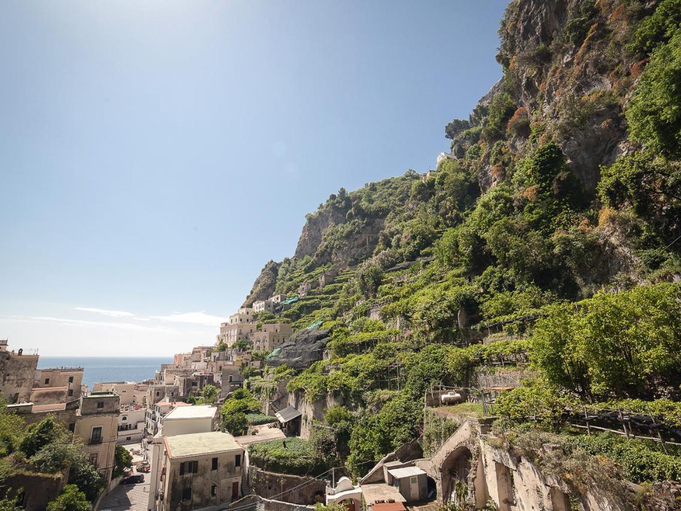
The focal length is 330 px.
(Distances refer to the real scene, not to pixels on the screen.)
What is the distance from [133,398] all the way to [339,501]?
2708 inches

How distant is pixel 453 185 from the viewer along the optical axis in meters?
55.7

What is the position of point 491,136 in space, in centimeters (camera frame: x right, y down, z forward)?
(2130, -1688, 4745)

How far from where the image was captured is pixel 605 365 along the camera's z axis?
39.4ft

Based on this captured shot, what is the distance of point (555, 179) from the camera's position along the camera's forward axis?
29.3 m

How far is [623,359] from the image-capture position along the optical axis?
38.9 ft

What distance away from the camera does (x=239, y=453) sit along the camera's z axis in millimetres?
24628

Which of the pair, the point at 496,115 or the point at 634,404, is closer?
the point at 634,404

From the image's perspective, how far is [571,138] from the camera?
28.8 m

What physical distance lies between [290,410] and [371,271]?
24.6 m

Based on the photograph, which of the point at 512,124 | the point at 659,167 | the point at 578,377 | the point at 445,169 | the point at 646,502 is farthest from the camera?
the point at 445,169

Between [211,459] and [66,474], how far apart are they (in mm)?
13092

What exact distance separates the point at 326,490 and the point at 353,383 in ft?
25.1

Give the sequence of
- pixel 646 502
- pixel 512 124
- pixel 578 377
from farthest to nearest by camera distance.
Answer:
1. pixel 512 124
2. pixel 578 377
3. pixel 646 502

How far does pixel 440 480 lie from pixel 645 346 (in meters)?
10.5

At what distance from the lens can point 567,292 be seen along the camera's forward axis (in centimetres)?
2400

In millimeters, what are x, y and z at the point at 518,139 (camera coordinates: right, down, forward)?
(20629, -13448, 39027)

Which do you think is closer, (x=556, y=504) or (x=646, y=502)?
(x=646, y=502)

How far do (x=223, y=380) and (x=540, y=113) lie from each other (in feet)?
180

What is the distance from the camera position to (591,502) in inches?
378

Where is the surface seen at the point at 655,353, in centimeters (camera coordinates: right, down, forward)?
(1018, 316, 1091)

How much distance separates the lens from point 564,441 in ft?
36.1

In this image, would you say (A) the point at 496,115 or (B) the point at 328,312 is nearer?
(A) the point at 496,115
